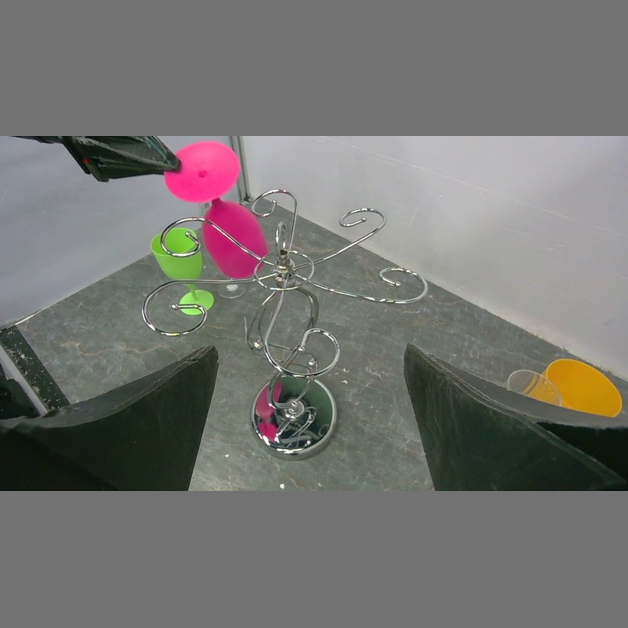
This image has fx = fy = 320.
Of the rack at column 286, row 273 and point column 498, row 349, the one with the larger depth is point column 498, row 349.
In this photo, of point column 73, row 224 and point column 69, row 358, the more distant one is point column 73, row 224.
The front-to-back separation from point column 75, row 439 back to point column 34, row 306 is 676 millimetres.
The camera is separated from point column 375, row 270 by 788 millimetres.
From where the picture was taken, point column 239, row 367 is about 602 millimetres away.
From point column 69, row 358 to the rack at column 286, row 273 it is 555 millimetres.
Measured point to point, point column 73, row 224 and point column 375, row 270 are 705 millimetres apart.
